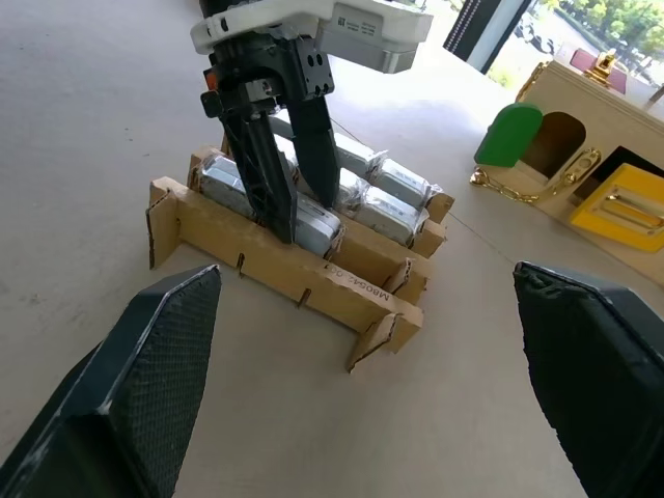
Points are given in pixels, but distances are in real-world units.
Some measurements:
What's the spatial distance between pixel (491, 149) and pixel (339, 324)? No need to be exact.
About 262 millimetres.

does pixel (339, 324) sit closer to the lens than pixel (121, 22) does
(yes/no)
Yes.

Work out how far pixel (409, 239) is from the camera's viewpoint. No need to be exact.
About 274 millimetres.

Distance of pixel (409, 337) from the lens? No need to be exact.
About 245 millimetres.

